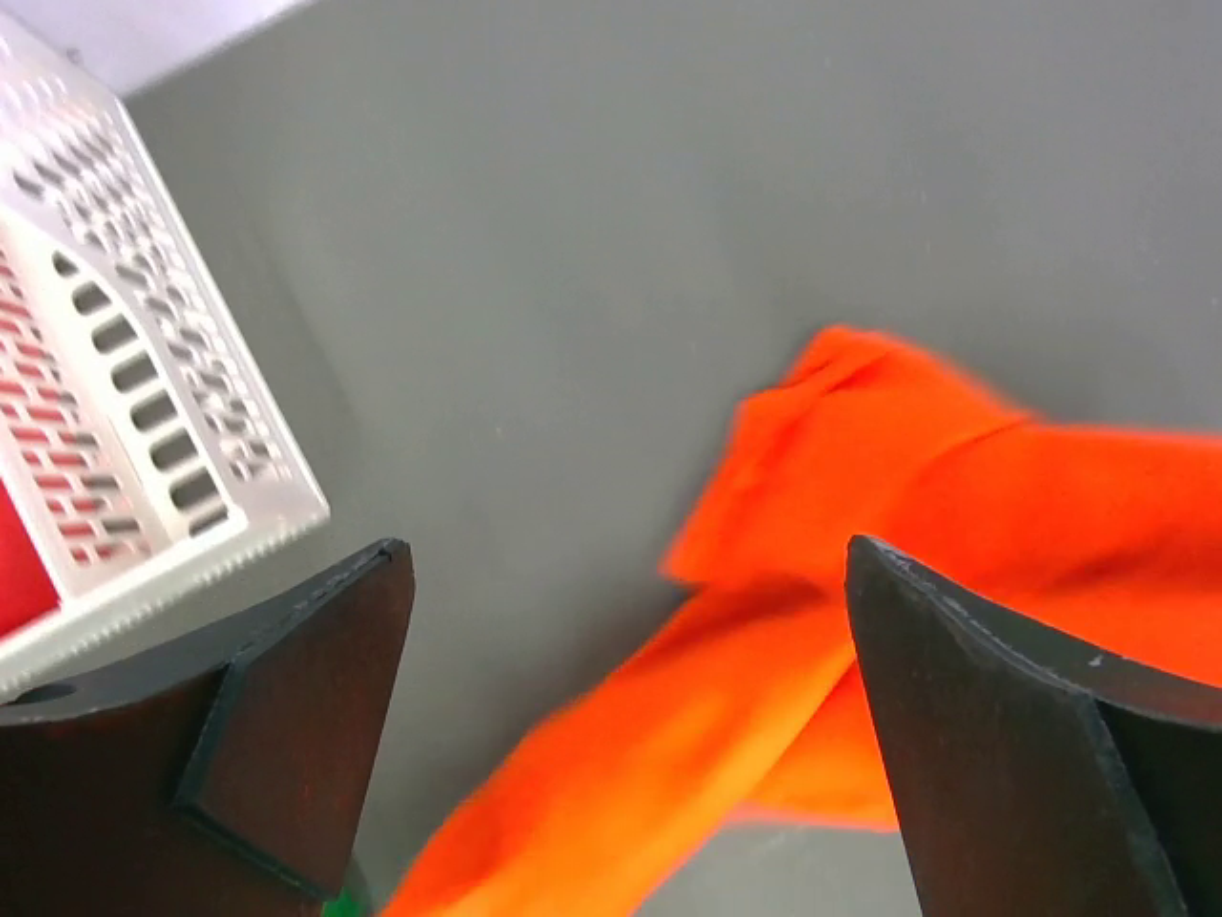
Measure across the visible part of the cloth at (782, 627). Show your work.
True size ≈ 20.0 cm
Edges: (716, 475), (870, 828)
Size in pixels = √((870 - 716)² + (828 - 475)²) = 385 px
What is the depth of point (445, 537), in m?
0.395
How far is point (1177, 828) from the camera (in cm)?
5.9
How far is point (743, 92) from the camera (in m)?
0.397
